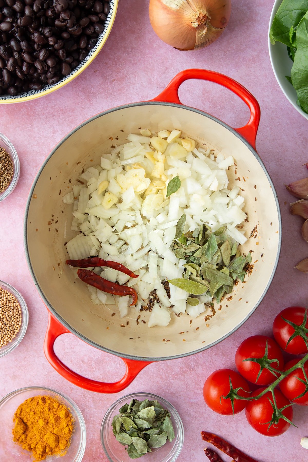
Please report the distance between the lens and the pot handle near x=225, y=83.
Answer:
44.0 cm
Work out how far the dried curry leaf near x=188, y=285 is from the camera's viewpoint.
Answer:
48.5 cm
Estimate the distance from the camera to the red cherry tomato near x=266, y=413.
Answer:
49.9 cm
